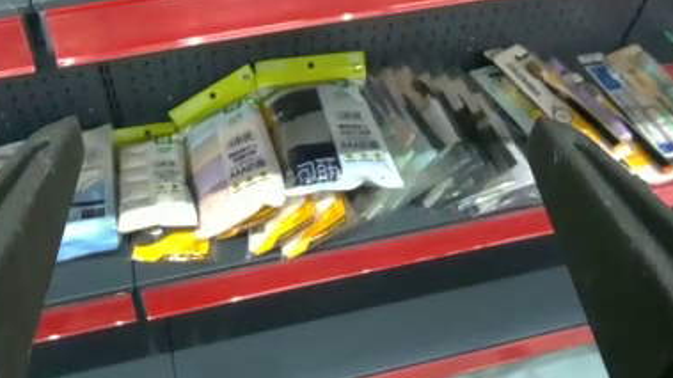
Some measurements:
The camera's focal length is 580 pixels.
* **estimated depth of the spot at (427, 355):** 105.2 centimeters
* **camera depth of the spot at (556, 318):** 110.7 centimeters
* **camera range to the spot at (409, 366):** 104.3 centimeters
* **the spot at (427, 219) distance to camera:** 75.6 centimeters
